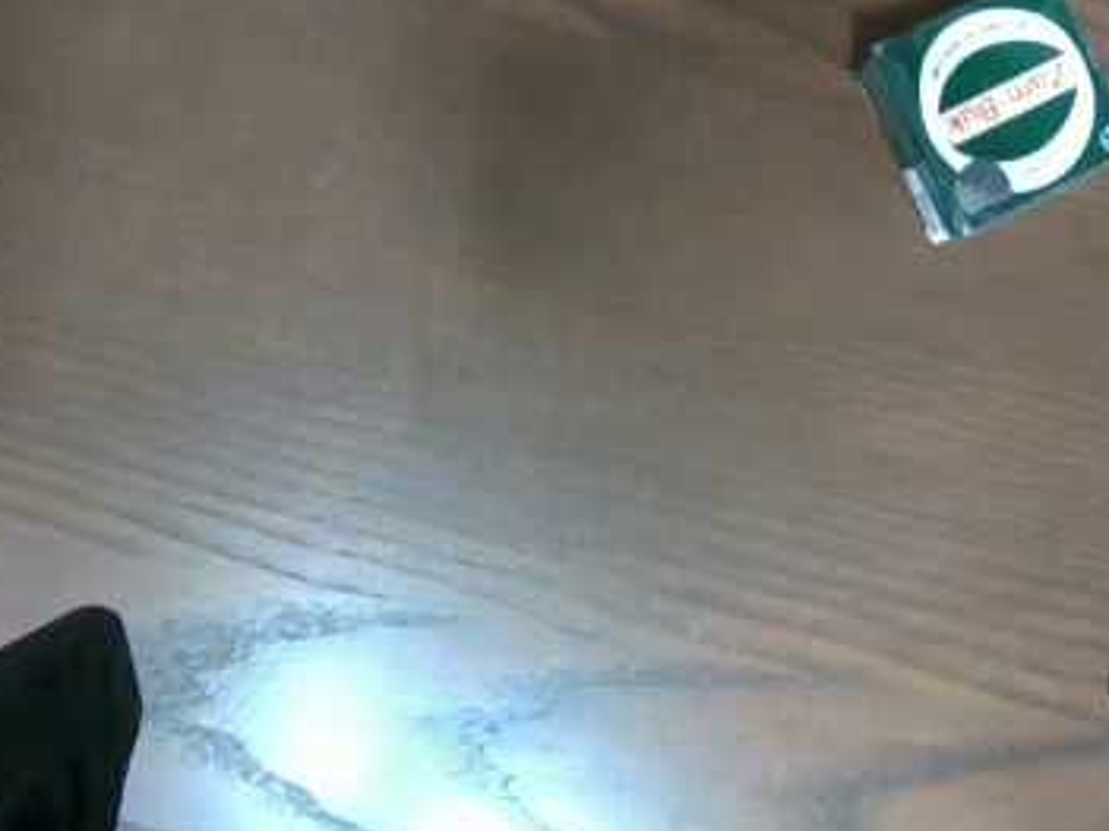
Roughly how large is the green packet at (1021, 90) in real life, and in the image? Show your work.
Physical size ≈ 6.5 cm
Edge pixels: (896, 151), (1090, 58)
Apparent size = √((1090 - 896)² + (151 - 58)²) = 215 px
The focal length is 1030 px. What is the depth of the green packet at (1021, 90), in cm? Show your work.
Depth = focal length · physical size / apparent size = 1030 · 6.5 / 215 = 31.1 cm
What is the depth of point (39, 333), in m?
0.294
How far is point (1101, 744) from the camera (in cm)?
32.2
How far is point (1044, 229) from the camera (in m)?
0.330
